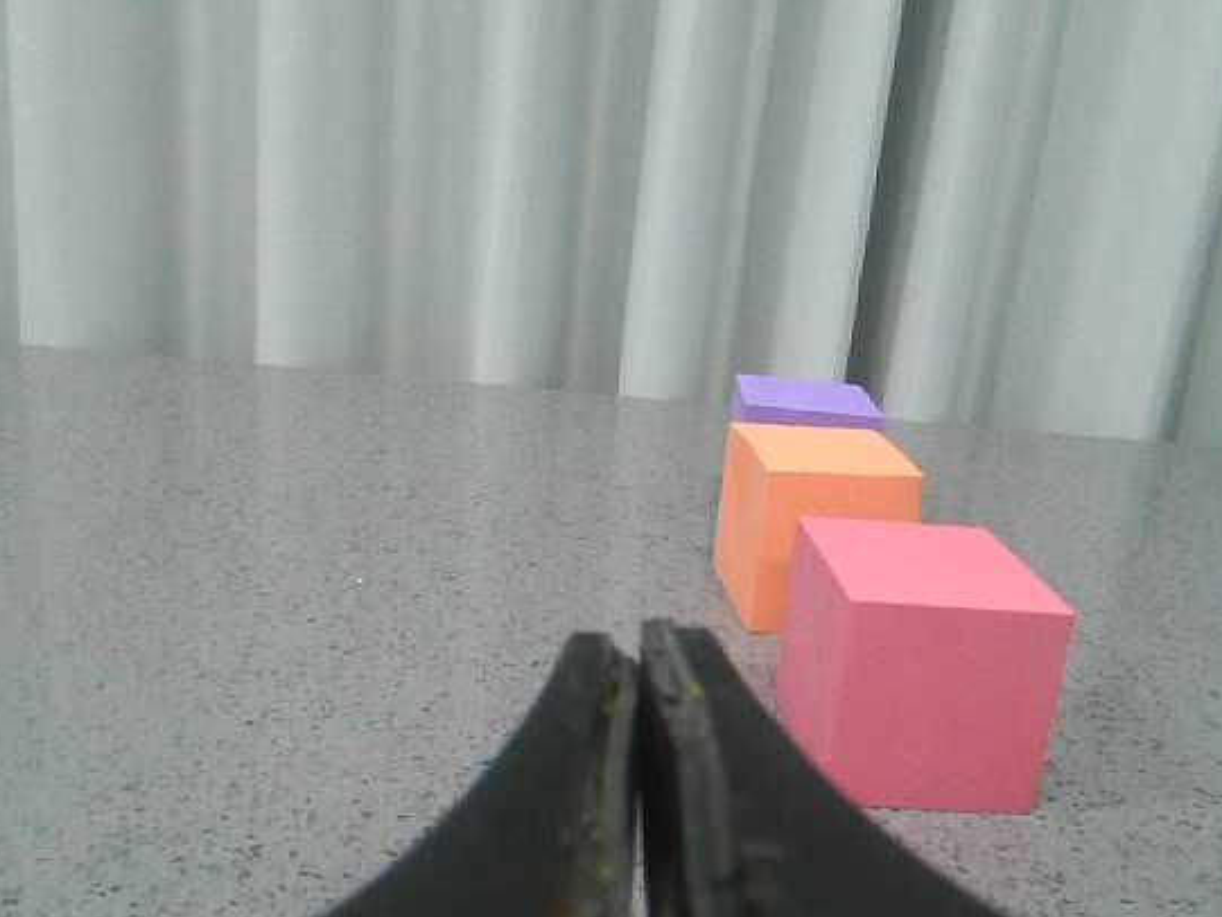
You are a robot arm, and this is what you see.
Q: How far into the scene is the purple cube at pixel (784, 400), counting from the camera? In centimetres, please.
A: 48.5 cm.
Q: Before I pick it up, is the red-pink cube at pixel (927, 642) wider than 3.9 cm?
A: Yes.
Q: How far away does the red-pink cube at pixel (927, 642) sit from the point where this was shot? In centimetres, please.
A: 28.5 cm.
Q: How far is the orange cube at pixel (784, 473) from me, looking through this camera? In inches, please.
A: 14.9 in.
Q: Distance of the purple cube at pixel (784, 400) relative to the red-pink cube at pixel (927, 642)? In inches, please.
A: 8.3 in.
